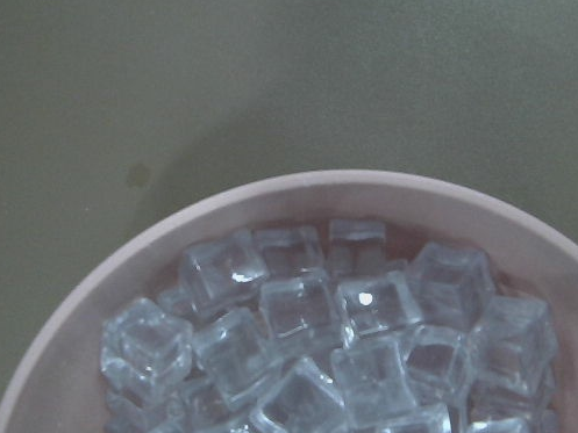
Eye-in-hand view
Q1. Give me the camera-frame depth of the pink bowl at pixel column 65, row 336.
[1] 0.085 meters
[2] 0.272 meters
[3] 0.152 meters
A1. [3]

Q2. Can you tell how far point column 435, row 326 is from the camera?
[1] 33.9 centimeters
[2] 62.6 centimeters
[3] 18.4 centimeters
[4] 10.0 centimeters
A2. [3]

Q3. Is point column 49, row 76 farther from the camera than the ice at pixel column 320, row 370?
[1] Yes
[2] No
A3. [1]

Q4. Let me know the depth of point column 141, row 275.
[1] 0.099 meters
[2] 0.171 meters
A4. [2]

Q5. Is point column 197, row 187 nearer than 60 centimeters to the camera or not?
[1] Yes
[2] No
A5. [1]

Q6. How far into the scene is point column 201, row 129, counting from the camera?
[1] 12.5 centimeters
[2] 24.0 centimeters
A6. [2]

